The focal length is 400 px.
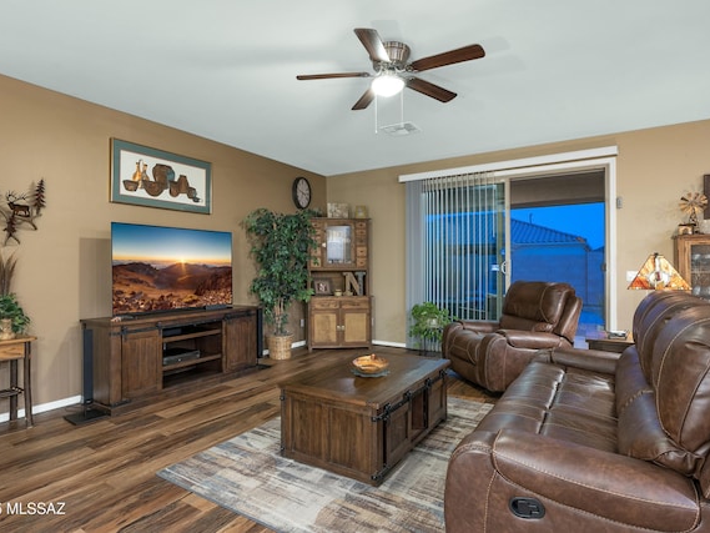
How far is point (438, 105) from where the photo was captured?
12.4 ft

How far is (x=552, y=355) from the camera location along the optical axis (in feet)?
9.45

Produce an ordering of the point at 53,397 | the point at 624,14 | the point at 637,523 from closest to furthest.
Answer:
the point at 637,523 → the point at 624,14 → the point at 53,397

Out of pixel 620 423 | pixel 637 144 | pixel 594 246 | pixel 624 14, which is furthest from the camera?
pixel 594 246

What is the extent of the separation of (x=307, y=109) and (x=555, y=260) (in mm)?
5391

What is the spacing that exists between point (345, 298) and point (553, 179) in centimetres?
378

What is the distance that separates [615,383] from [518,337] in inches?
51.1

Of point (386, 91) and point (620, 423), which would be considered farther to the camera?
point (386, 91)

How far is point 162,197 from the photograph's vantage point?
13.9 feet

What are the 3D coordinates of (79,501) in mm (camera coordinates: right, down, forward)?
(-1410, 1199, 2063)

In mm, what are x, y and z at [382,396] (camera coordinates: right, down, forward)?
(154, 729, 2265)

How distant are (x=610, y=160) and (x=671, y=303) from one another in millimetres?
3367

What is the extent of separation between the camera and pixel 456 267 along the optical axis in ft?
18.1

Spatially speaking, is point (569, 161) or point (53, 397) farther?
point (569, 161)

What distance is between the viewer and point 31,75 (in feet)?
10.4

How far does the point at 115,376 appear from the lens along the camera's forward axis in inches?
129

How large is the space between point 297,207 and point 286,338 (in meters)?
2.00

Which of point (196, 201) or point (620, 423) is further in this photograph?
point (196, 201)

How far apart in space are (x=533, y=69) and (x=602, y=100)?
106cm

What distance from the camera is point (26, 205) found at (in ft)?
10.7

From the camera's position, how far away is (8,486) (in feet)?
7.27

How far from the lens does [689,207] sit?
4.13 meters

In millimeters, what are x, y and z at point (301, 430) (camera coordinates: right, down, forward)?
(-325, 990, 2442)
